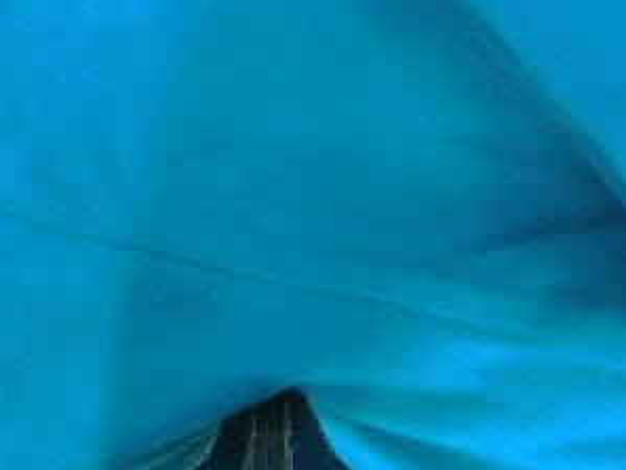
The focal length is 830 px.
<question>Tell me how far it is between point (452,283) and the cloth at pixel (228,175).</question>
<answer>approx. 4.2 cm</answer>
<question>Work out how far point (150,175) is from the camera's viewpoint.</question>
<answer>approx. 12.1 cm</answer>
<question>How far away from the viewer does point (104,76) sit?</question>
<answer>approx. 11.3 cm</answer>
